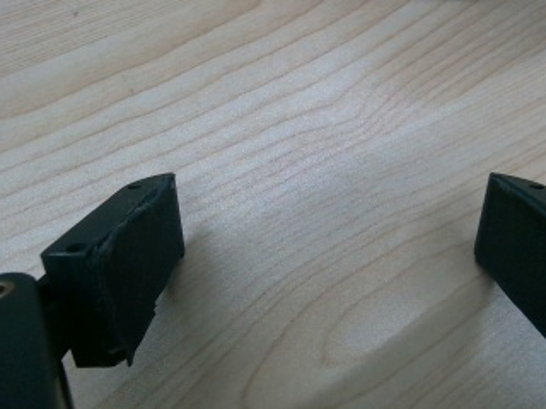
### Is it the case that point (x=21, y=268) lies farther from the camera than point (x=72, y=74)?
no

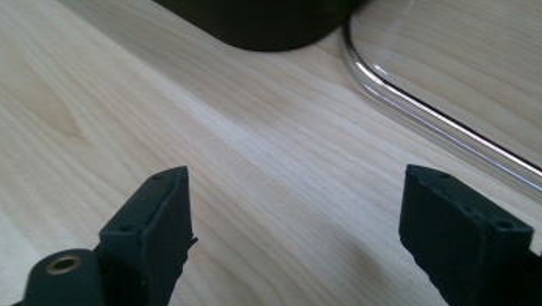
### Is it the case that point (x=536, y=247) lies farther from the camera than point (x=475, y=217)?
yes

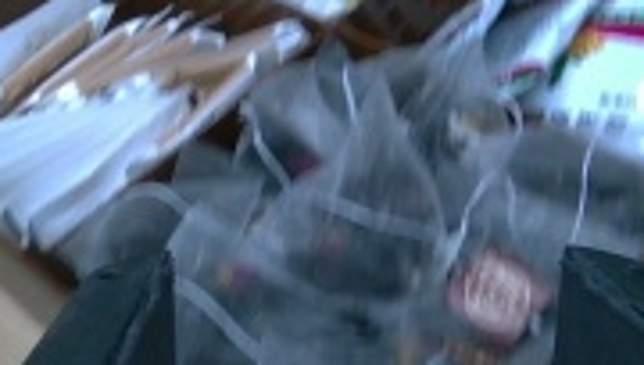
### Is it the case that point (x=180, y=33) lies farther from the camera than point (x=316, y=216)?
yes

